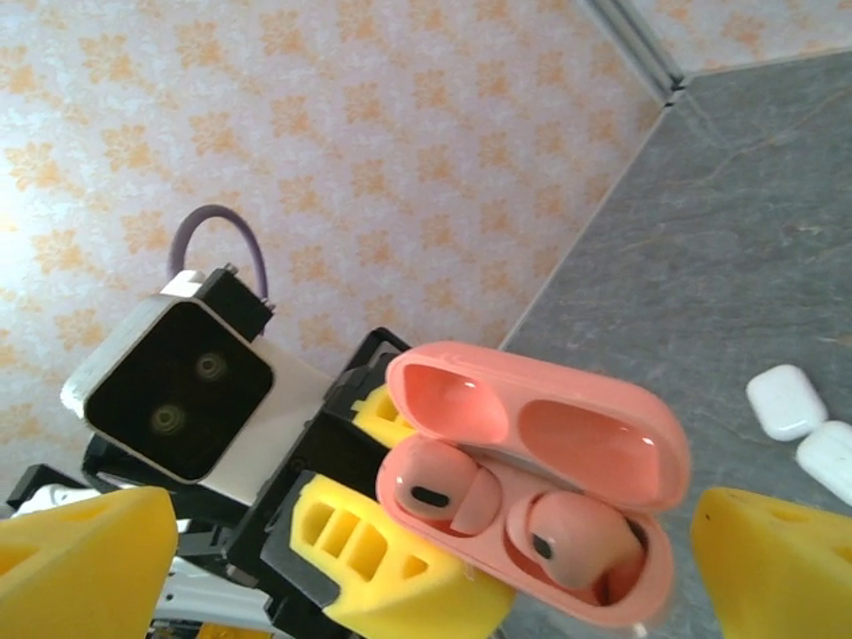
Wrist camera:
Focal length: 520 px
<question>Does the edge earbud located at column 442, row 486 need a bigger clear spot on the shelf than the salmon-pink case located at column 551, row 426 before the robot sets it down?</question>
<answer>no</answer>
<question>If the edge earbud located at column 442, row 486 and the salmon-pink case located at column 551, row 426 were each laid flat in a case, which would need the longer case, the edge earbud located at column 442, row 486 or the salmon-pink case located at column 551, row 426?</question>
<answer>the salmon-pink case</answer>
